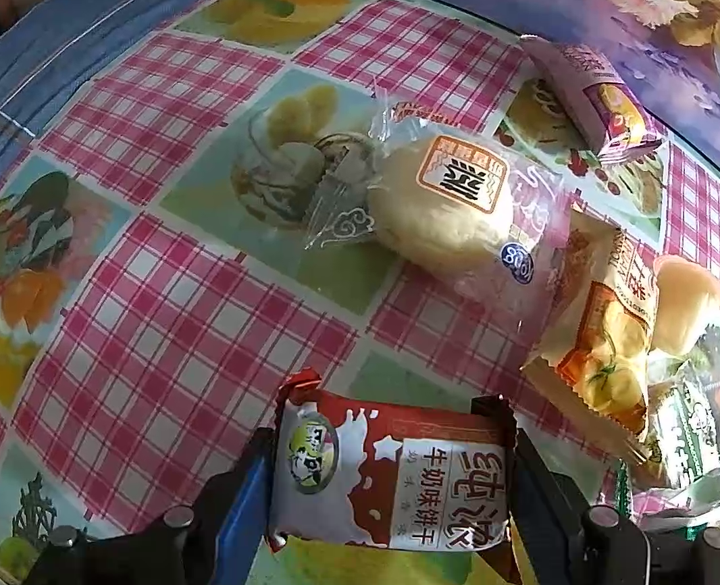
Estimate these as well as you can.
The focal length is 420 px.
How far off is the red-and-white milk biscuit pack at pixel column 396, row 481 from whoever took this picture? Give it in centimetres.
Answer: about 9.4 cm
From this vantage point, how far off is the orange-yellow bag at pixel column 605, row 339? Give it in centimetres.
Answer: about 11.4 cm
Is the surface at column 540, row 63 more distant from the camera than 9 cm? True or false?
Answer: true
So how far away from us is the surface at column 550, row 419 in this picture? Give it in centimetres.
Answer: about 15.4 cm
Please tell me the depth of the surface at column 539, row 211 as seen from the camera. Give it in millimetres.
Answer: about 147 mm
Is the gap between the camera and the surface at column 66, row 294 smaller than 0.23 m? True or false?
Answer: true
